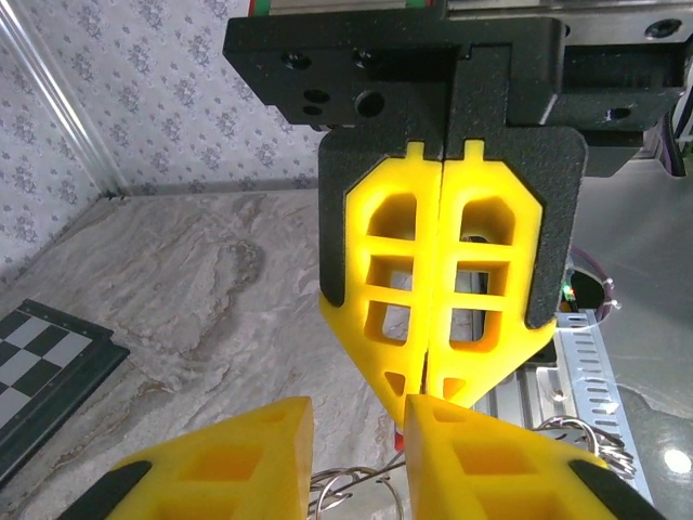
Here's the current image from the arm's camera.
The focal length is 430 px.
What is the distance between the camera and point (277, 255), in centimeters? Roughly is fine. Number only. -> 62
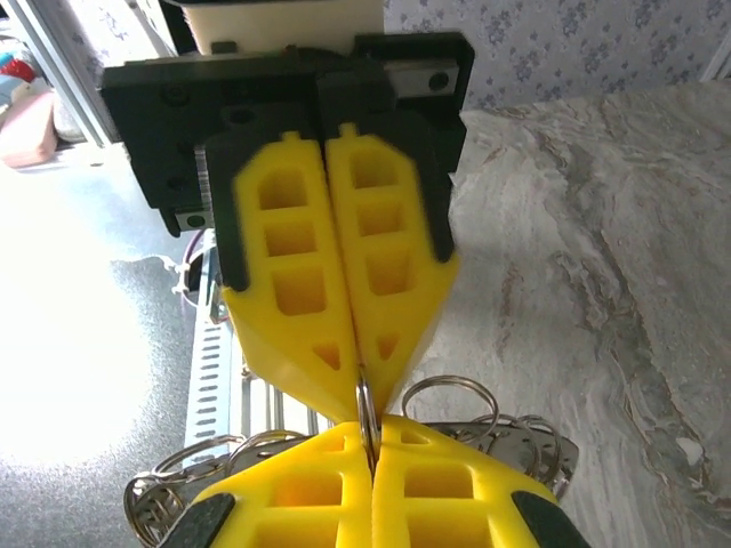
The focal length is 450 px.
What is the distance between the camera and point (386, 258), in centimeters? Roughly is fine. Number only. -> 10
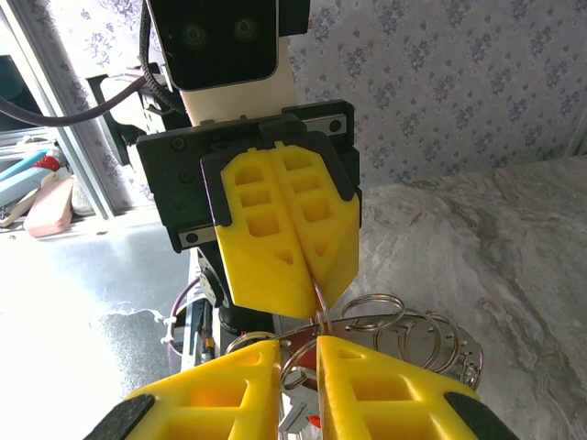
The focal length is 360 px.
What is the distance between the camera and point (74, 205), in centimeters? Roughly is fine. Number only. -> 70
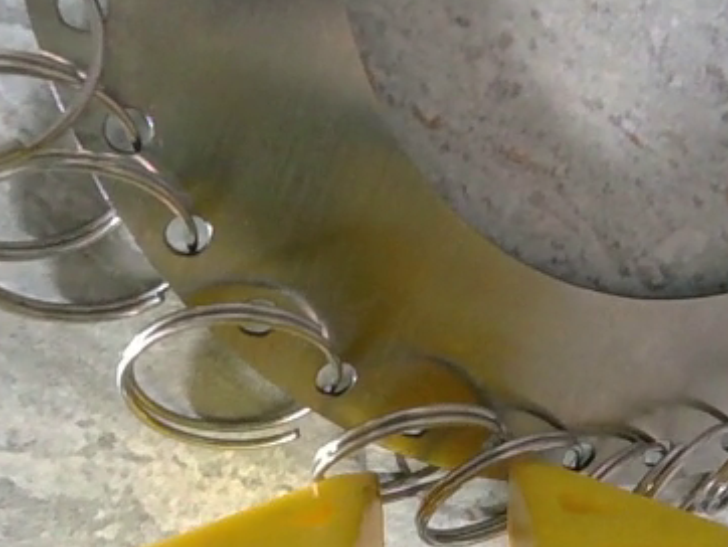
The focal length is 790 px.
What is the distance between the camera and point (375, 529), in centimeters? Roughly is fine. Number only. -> 9
